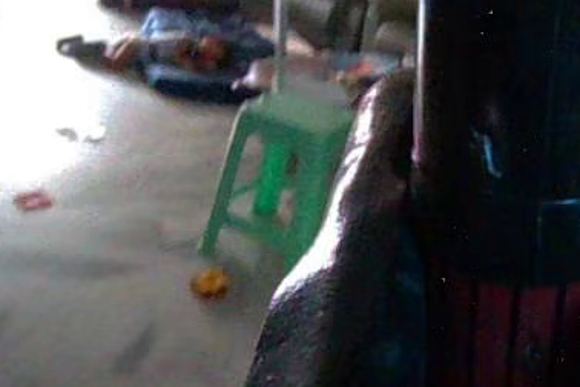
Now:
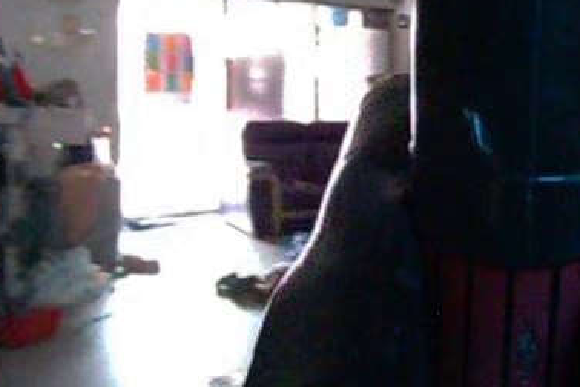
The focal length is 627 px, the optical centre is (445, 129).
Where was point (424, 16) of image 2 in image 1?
on the gripper
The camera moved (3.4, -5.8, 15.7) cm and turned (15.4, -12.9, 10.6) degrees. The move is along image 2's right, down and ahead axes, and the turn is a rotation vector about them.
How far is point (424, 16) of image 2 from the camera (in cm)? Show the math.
In image 1: it moves with the camera, so can't triangulate
Depth by eye ≈ 6.2 cm
